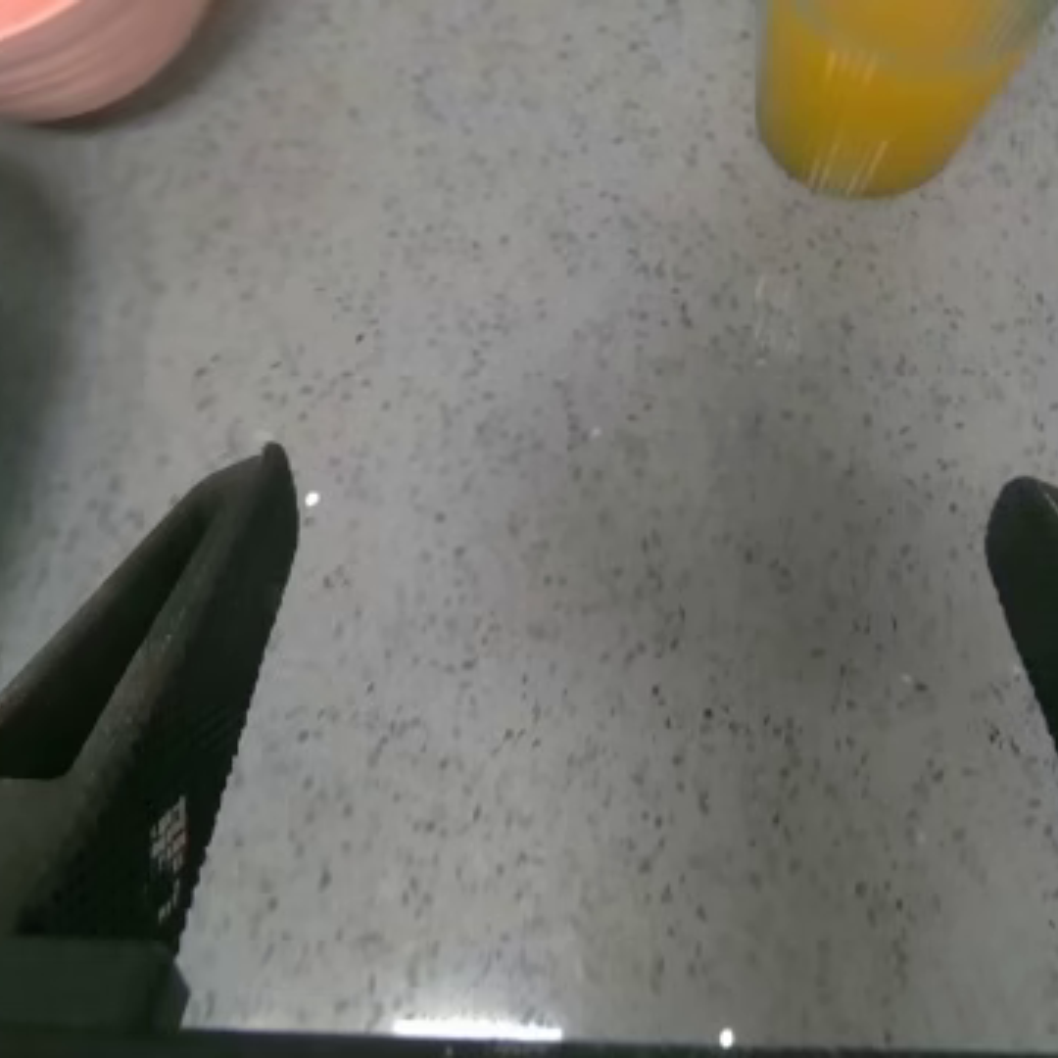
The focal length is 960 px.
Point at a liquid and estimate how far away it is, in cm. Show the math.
Pixel: (883, 74)
Opposite edges: (759, 98), (991, 98)
Size in pixels = 991 − 759 = 232 px
Physical size ≈ 6.8 cm
Distance from the camera = focal length × physical size ÷ size in pixels = 960 × 6.8 ÷ 232 = 28.1 cm
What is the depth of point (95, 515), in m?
0.306
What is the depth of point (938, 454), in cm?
29.5
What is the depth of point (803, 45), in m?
0.265
